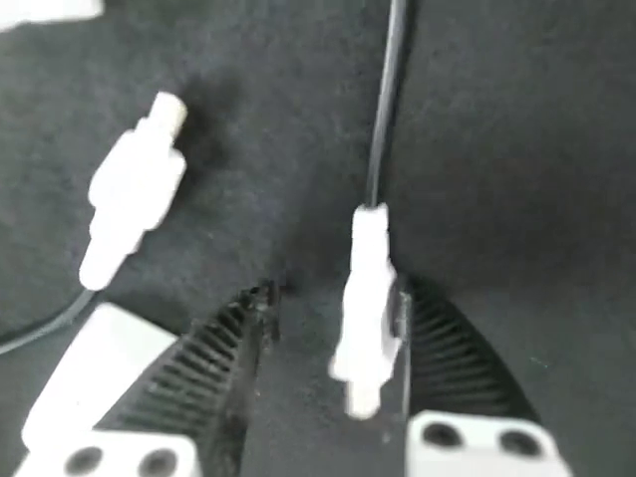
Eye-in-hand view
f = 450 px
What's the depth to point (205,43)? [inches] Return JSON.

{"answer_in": 3.5}

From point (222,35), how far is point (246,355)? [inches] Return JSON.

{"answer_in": 2.7}

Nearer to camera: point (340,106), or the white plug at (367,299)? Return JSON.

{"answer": "point (340,106)"}

